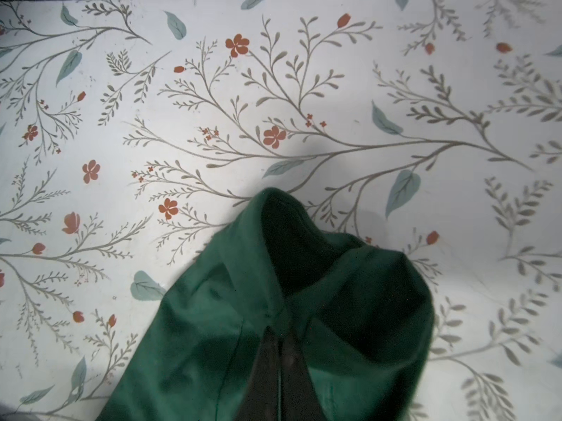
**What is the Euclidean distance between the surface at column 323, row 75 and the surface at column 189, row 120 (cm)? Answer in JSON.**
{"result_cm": 10.2}

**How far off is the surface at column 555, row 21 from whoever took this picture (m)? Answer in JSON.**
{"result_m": 0.146}

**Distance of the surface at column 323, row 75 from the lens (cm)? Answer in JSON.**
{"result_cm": 16.5}

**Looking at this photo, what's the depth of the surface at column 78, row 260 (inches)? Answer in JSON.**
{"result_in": 7.0}

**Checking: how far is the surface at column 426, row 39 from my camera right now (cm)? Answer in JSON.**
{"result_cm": 15.7}

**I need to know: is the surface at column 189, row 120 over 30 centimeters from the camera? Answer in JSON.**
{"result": false}

